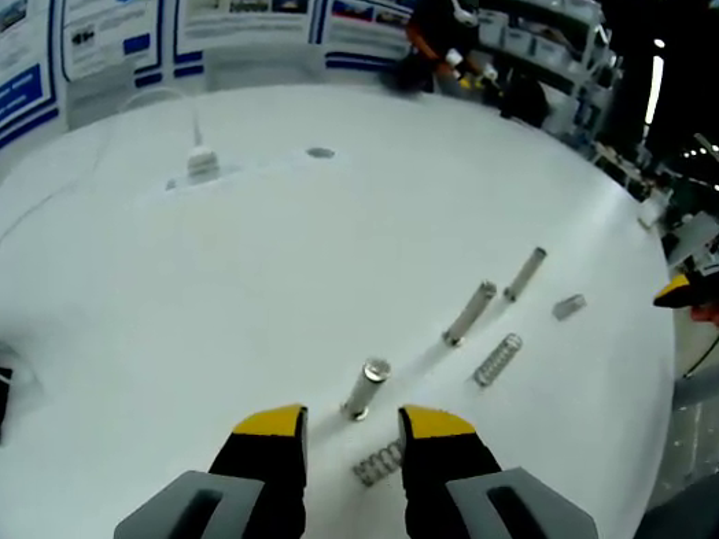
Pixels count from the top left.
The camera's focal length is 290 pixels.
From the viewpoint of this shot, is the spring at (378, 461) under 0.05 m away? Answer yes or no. no
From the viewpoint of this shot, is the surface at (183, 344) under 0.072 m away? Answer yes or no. no
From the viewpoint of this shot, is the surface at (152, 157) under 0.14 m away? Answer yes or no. no
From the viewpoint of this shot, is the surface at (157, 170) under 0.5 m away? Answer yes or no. yes
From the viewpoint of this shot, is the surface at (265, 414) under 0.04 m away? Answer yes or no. no
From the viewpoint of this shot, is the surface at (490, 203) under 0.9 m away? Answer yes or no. yes
